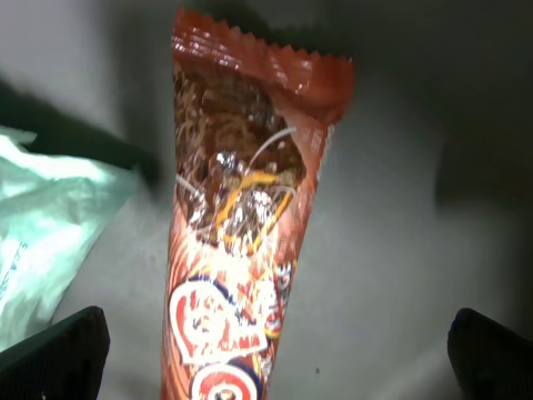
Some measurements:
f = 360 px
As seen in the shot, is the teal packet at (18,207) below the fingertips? No
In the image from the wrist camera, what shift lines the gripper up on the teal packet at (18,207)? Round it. Left 3 in and up 1 in
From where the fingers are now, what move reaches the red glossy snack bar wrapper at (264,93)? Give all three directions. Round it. Left 0 in, up 2 in and forward 1 in
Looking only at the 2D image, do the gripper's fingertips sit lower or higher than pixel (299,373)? Higher
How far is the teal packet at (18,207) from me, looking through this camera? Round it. 4 in
